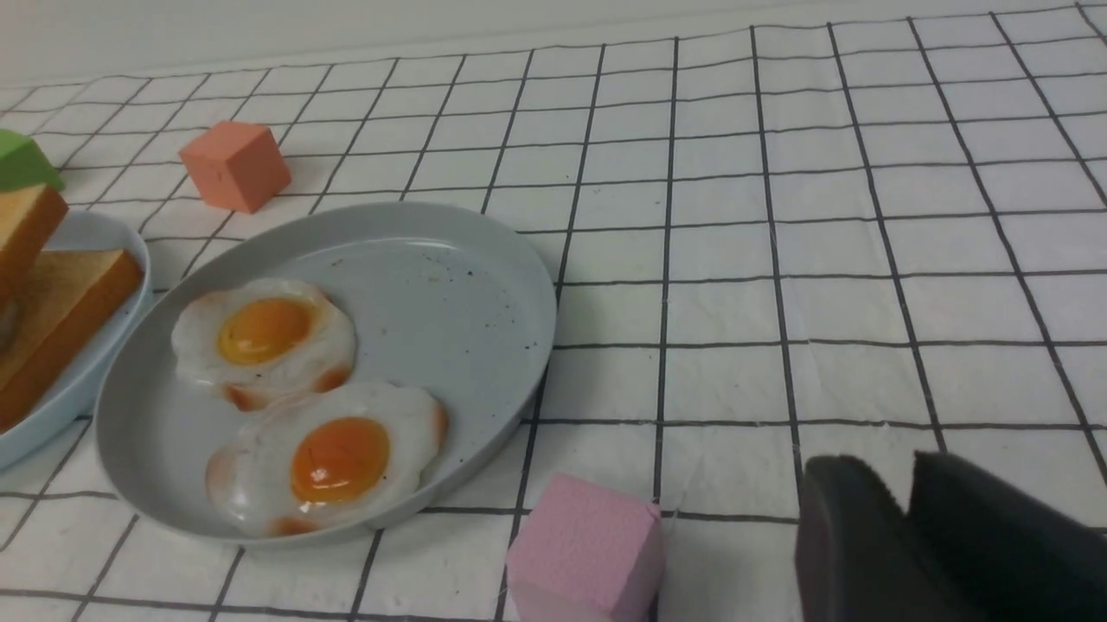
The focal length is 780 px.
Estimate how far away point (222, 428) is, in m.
0.31
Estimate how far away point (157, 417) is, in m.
0.32
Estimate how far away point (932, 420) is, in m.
0.27
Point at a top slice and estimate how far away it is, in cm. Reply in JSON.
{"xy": [27, 221], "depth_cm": 35.5}
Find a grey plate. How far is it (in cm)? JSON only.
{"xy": [449, 286], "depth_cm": 35.8}
